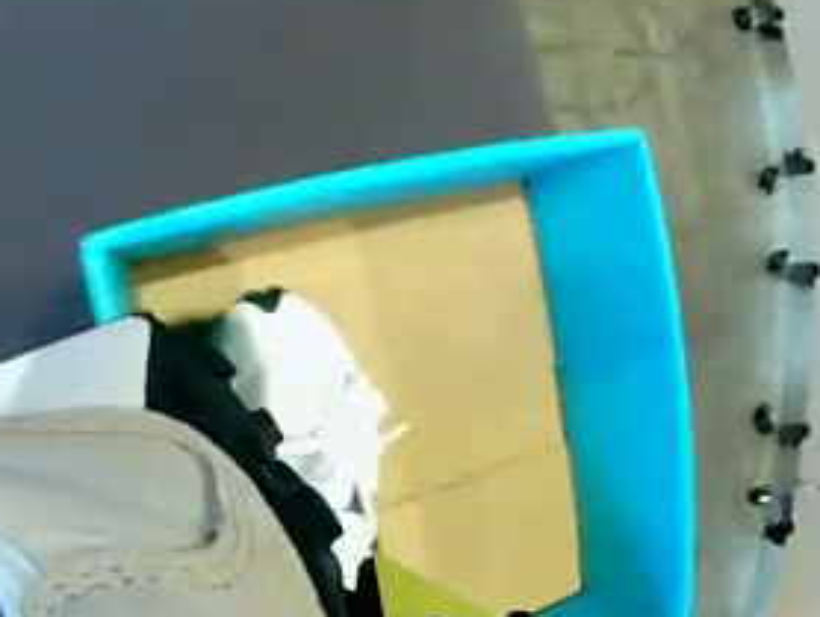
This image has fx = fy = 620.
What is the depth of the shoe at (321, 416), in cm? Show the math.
Actual size ~ 13.8 cm
Edge pixels: (252, 296), (376, 511)
Size in pixels = sqrt((376 - 252)**2 + (511 - 296)**2) = 248 px
Depth = focal length * actual size / size in pixels = 620 * 13.8 / 248 = 34.5 cm
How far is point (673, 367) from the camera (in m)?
0.33
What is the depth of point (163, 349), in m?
0.13
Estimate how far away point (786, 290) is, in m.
1.58
